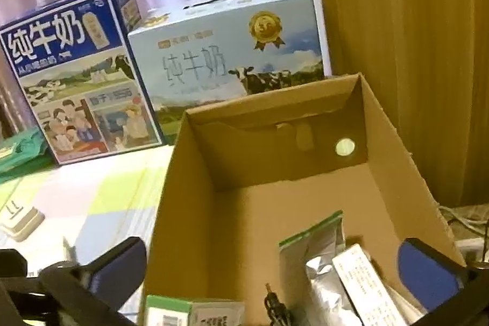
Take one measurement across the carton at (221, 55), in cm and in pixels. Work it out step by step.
Physical size: about 27.2 cm
Endpoints: (144, 84), (316, 20)
Size in the image = sqrt((316 - 144)^2 + (84 - 20)^2) = 184 px
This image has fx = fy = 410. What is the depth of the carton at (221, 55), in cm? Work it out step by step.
Depth = focal length * physical size / size in the image = 410 * 27.2 / 184 = 60.6 cm
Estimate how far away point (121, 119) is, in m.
0.628
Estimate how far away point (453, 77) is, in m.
0.759
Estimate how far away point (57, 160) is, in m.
0.664
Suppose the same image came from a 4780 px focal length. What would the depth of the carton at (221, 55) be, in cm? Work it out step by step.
Depth = focal length * physical size / size in the image = 4780 * 27.2 / 184 = 706.6 cm
